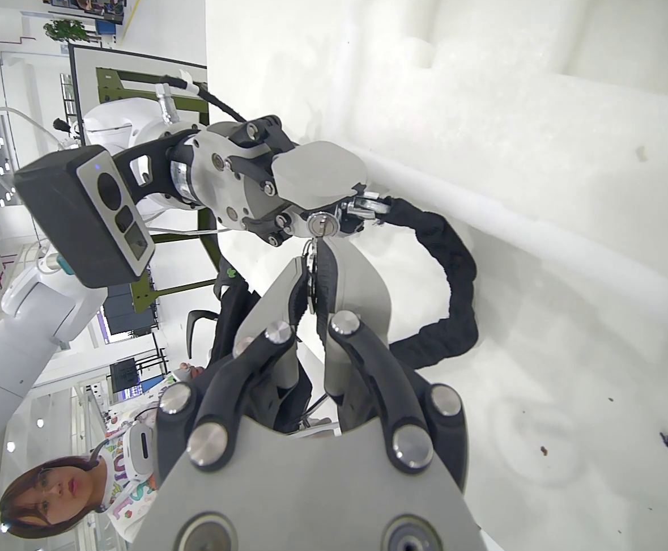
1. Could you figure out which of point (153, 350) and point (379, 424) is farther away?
point (153, 350)
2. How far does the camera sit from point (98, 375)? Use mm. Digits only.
4778
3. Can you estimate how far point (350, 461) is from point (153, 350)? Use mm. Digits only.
6564
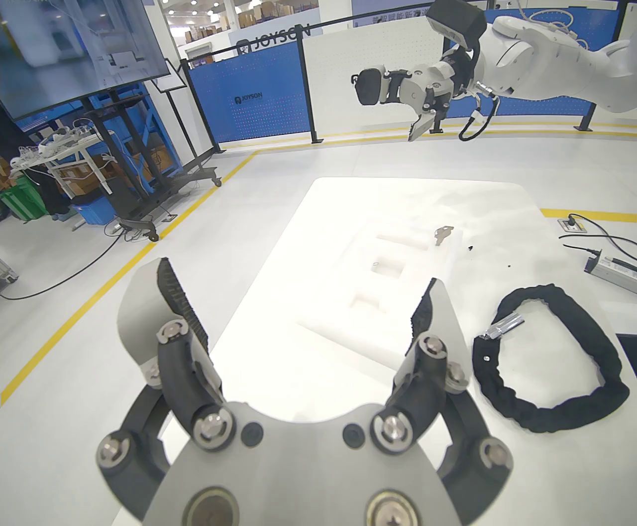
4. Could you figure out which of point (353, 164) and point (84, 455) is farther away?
point (353, 164)
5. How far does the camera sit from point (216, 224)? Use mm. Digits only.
1929
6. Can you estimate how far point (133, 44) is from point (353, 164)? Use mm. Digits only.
2091
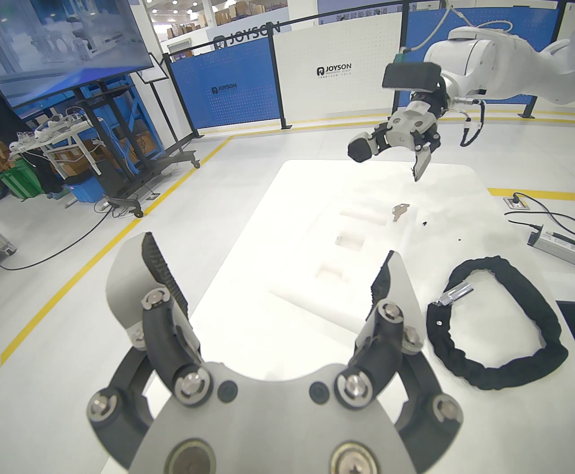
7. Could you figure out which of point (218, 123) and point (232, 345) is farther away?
point (218, 123)
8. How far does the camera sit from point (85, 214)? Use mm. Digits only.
2173
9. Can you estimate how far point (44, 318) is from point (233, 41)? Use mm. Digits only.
3336
